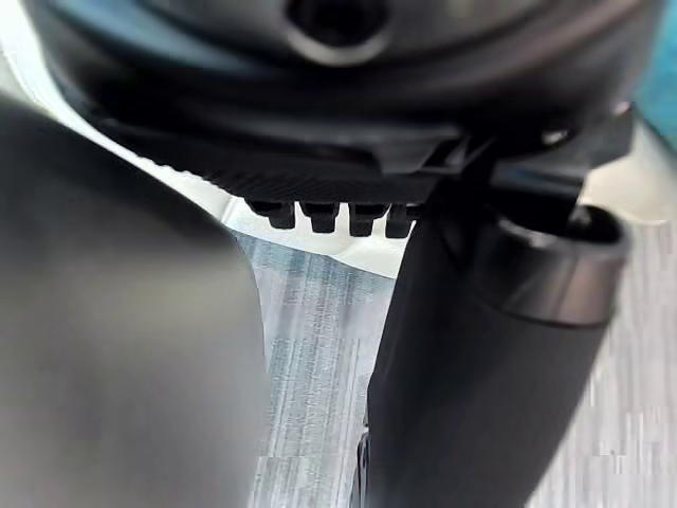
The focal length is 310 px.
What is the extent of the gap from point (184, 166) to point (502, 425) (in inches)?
2.91

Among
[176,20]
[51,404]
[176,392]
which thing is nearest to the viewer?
[176,20]

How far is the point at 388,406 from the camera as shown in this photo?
64mm

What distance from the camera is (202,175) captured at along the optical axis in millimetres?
65

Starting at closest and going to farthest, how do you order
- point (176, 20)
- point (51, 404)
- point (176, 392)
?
point (176, 20)
point (51, 404)
point (176, 392)

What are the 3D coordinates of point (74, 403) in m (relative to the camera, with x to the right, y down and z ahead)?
(-0.082, 0.039, 0.094)

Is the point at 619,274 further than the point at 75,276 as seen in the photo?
No

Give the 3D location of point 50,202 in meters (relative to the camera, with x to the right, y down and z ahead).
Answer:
(-0.094, -0.022, 0.098)

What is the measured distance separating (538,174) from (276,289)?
621 millimetres

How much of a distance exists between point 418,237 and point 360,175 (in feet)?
0.052

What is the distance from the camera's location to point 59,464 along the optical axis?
0.088 metres

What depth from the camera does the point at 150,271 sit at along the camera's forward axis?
12.5cm

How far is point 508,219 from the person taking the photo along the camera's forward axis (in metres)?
0.045

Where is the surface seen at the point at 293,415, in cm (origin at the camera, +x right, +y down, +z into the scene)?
(-11.2, 28.0, 61.8)

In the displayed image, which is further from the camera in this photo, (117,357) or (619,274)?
(117,357)

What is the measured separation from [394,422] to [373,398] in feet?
0.035

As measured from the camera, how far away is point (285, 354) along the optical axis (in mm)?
629

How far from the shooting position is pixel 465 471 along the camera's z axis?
0.056 m

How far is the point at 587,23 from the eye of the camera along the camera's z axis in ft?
0.124

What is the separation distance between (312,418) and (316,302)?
0.233 m

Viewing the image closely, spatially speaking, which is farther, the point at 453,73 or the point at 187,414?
the point at 187,414

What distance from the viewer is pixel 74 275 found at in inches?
3.95
